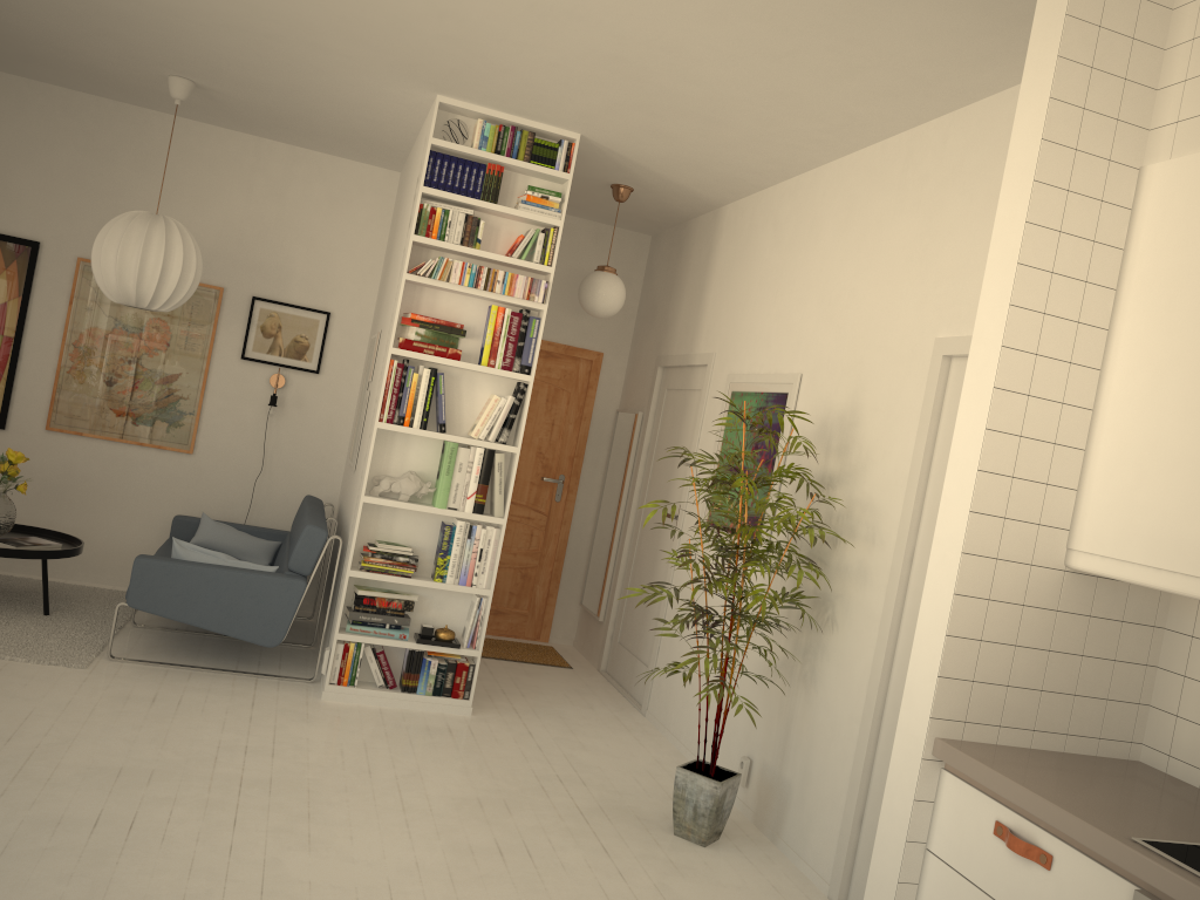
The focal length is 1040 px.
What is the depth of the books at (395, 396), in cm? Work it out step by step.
Endpoints: (401, 362), (389, 423)
Real size ≈ 30.0 cm
Size in the image = √((401 - 389)² + (423 - 362)²) = 62 px
Distance = focal length × real size / size in the image = 1040 × 30.0 / 62 = 503.2 cm
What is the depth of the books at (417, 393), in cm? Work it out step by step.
Endpoints: (421, 366), (413, 428)
Real size ≈ 30.1 cm
Size in the image = √((421 - 413)² + (428 - 366)²) = 63 px
Distance = focal length × real size / size in the image = 1040 × 30.1 / 63 = 496.9 cm
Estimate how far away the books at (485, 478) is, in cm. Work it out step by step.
Endpoints: (490, 449), (478, 514)
Real size ≈ 32.8 cm
Size in the image = √((490 - 478)² + (514 - 449)²) = 66 px
Distance = focal length × real size / size in the image = 1040 × 32.8 / 66 = 516.8 cm
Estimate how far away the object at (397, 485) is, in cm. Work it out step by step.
Endpoints: (372, 480), (434, 491)
Real size ≈ 30.3 cm
Size in the image = √((434 - 372)² + (491 - 480)²) = 63 px
Distance = focal length × real size / size in the image = 1040 × 30.3 / 63 = 500.2 cm
